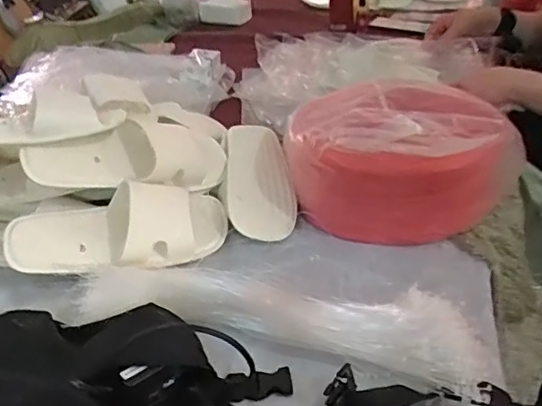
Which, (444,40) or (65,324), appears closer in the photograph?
(65,324)

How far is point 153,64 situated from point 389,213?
835mm

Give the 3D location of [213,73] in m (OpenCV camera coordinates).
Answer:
(-0.138, -0.314, 1.325)

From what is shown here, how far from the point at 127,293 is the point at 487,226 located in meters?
0.477

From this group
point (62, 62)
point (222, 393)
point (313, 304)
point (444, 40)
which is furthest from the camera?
point (62, 62)

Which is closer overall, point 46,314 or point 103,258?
point 46,314

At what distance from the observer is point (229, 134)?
34.17 inches

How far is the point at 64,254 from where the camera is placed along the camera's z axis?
2.246 feet

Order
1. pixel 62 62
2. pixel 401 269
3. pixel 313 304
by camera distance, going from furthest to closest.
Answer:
pixel 62 62
pixel 401 269
pixel 313 304

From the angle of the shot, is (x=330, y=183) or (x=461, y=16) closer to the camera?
(x=330, y=183)

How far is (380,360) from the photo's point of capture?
536mm

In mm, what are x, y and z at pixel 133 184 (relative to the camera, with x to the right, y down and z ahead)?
(-178, -24, 712)

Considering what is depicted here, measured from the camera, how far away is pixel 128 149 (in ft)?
2.500

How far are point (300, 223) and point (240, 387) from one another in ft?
0.960

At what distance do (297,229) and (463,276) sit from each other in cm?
22.8

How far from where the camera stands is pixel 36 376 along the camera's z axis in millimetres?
488

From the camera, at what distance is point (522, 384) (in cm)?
73.6

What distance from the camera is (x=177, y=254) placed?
0.706 metres

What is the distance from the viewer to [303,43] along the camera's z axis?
128.8 centimetres

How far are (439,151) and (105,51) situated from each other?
98.8 cm

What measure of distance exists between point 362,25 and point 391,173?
90.8 centimetres

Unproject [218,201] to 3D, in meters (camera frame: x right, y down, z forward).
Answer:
(-0.075, -0.003, 0.777)

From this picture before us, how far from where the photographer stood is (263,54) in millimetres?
1336
